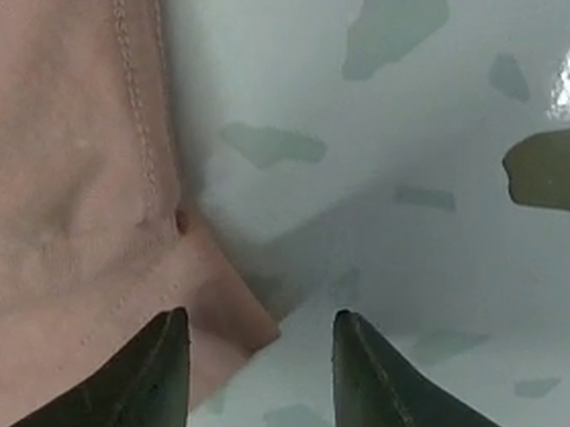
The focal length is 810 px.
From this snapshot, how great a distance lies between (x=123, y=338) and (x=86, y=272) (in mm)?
16

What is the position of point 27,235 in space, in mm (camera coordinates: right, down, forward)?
(-50, 4, 156)

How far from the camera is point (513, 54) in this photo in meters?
0.129

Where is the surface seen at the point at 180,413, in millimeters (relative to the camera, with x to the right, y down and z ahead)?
(-17, 33, 131)

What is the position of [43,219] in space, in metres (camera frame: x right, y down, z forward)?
(-0.047, 0.001, 0.154)

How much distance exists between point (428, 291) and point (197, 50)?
0.197ft

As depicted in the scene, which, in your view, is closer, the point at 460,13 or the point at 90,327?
the point at 460,13

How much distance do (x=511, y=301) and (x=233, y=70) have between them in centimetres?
6.4

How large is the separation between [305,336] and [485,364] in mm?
35

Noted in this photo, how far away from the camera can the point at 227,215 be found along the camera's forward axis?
15.0cm

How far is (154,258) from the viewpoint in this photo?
0.154 metres

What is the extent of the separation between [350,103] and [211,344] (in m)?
0.056

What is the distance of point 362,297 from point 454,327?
18 mm

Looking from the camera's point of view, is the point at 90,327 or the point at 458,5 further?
the point at 90,327

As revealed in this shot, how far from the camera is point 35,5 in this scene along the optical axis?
0.139 metres

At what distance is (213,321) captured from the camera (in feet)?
0.517

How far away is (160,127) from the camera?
0.142 meters

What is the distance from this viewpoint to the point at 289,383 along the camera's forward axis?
6.39 inches

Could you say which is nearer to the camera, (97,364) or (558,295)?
(558,295)

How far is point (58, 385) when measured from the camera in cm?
17.3

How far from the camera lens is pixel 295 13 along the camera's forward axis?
0.133m
